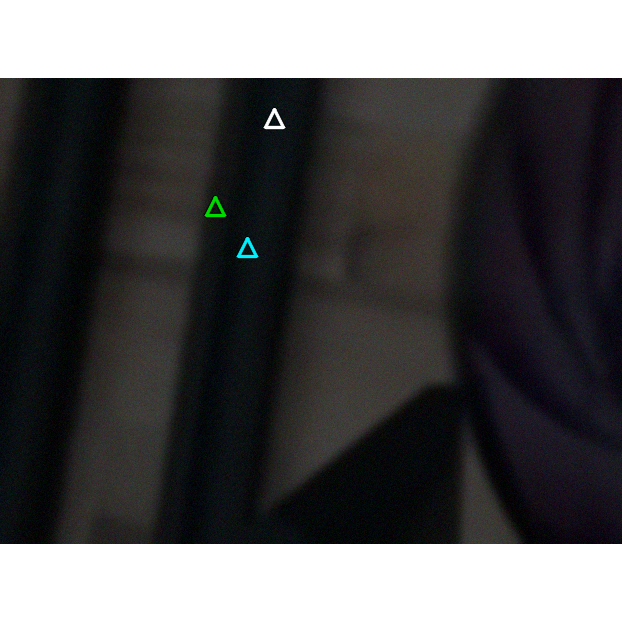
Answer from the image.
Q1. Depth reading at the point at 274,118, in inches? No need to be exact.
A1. about 10 in

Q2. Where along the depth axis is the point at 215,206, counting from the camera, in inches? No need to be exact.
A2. about 10 in

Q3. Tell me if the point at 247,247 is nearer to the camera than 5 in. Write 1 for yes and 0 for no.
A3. 0

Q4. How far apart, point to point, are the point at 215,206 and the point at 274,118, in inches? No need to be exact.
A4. about 1 in

